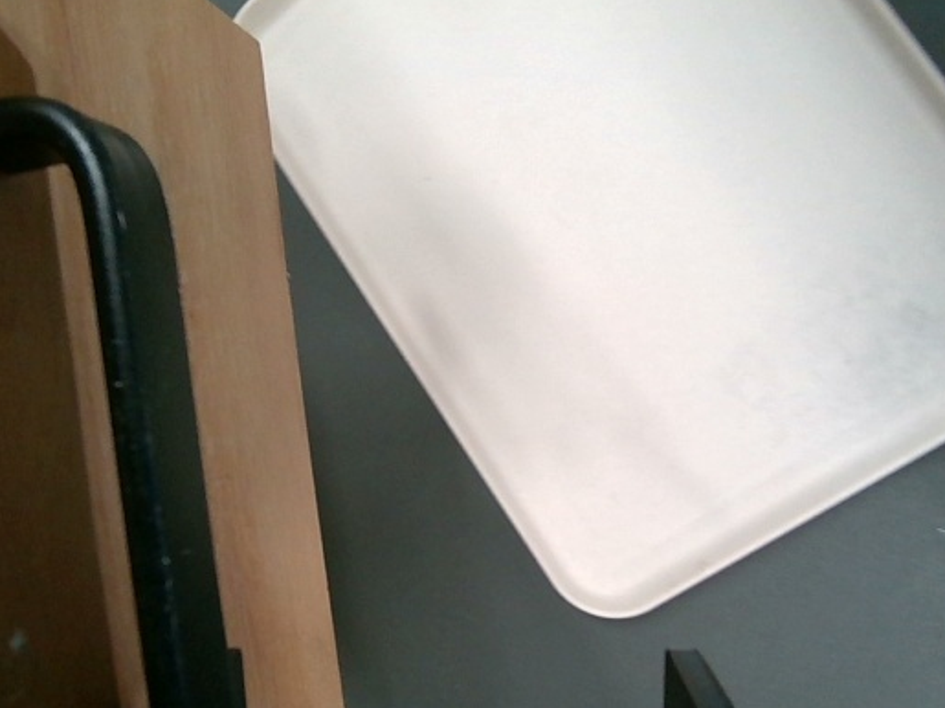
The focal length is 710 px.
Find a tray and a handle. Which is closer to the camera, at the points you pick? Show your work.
Tray: at (694, 250), depth ≈ 33.9 cm
Handle: at (26, 134), depth ≈ 10.9 cm
Compare the depths: 10.9 < 33.9
Closer to the camera: handle
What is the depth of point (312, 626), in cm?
19.7
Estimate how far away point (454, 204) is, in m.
0.368
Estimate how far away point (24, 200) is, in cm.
12.5
